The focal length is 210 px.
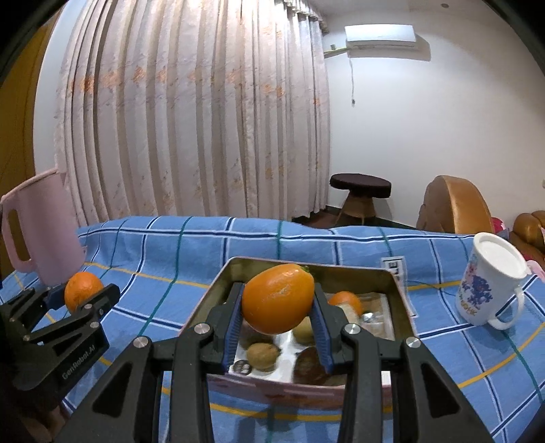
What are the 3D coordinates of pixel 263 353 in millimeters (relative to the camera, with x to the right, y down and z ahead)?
(-9, 102, 159)

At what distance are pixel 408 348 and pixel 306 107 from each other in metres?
2.126

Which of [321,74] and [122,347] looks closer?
[122,347]

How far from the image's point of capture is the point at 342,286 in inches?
9.53

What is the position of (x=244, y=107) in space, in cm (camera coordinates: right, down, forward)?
(-20.3, -85.1, 121.0)

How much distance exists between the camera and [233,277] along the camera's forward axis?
0.260 metres

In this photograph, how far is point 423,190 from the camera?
5.957ft

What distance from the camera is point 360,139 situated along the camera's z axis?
202.8 cm

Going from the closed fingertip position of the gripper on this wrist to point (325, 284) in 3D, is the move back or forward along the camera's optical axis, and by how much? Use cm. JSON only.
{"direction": "forward", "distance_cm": 11.7}

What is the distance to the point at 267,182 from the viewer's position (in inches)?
63.76

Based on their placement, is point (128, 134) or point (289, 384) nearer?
point (289, 384)

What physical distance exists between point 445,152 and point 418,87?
754 millimetres

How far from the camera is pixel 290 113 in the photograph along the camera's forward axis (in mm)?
1657

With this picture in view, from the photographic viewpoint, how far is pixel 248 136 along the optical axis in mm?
1305

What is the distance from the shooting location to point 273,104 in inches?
55.50

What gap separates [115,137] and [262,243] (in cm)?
93.7

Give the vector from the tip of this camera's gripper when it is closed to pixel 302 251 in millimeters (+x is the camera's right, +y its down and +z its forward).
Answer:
(36, -15, 140)

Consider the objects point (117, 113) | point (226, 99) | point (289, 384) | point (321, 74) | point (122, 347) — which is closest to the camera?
point (289, 384)

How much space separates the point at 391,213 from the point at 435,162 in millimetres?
801

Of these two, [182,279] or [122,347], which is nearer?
[122,347]

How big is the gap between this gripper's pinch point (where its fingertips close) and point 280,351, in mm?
88

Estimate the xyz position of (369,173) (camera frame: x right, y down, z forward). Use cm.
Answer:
(107.1, -69.4, 212.5)

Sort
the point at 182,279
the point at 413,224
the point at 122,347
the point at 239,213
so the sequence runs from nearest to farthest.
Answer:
the point at 122,347 → the point at 182,279 → the point at 239,213 → the point at 413,224

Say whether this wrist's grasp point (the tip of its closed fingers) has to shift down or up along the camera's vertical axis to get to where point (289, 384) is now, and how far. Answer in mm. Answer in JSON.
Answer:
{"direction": "down", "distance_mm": 60}

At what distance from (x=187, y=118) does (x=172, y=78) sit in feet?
0.912

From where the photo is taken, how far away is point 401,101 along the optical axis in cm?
156.6

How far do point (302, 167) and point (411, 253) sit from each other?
1.820 m
